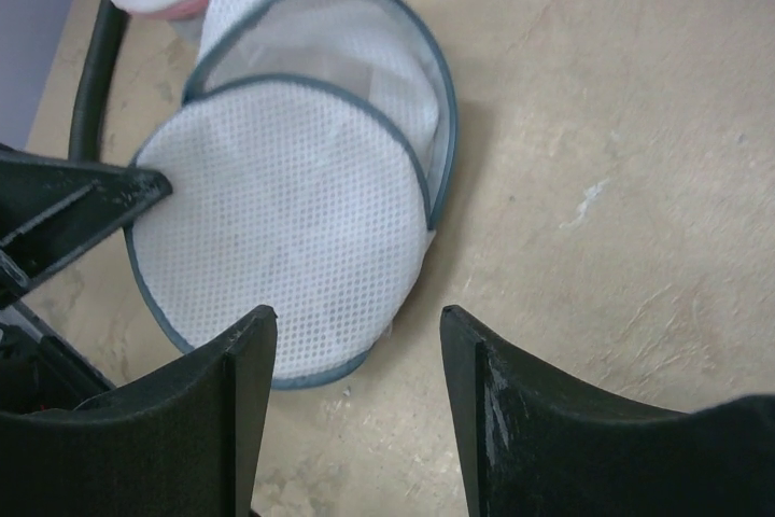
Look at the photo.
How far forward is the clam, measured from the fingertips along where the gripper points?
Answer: 8.9 cm
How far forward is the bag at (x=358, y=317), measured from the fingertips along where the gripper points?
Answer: 4.6 cm
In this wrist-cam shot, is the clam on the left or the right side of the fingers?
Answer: Left
